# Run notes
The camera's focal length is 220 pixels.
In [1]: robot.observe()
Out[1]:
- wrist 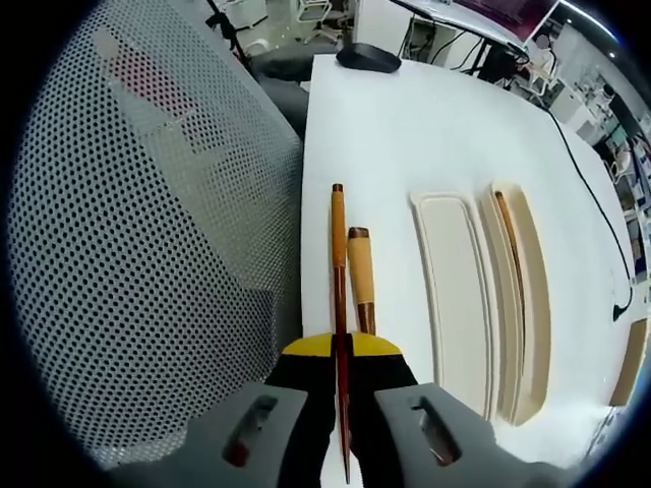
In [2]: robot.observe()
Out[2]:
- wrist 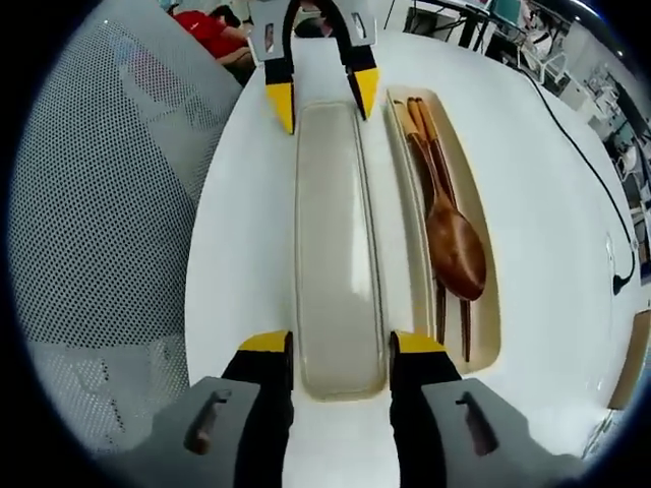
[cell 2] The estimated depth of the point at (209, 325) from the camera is 5 inches.
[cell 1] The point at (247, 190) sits 5 inches from the camera.
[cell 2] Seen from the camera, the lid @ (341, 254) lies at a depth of 5 inches.
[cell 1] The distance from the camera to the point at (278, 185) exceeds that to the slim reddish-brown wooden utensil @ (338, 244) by 1 inch.
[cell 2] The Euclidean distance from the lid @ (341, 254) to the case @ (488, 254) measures 4 inches.
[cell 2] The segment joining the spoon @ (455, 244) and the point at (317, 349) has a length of 4 inches.
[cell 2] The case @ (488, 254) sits 4 inches from the camera.
